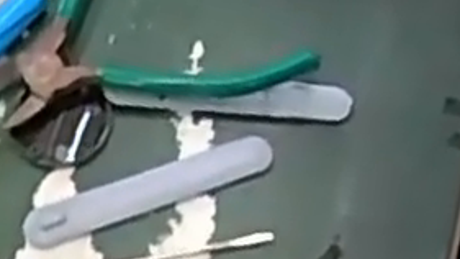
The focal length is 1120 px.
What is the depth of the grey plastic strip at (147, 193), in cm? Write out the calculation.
Endpoints: (24, 235), (271, 148)
Actual span: about 9.8 cm
Span in pixels = sqrt((271 - 24)^2 + (235 - 148)^2) = 262 px
Depth = focal length * actual span / span in pixels = 1120 * 9.8 / 262 = 41.9 cm
